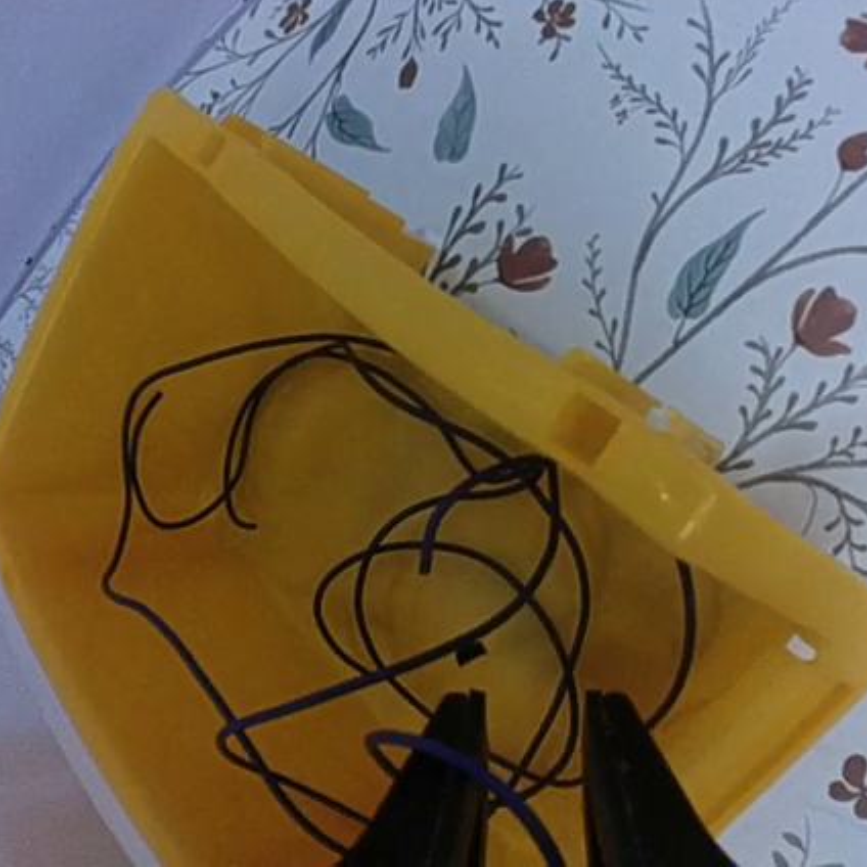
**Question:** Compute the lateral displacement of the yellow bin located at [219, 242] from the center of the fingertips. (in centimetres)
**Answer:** Looks like 7.4 cm to the left.

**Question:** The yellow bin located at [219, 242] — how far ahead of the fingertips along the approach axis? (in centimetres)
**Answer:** Estimated 8.5 cm.

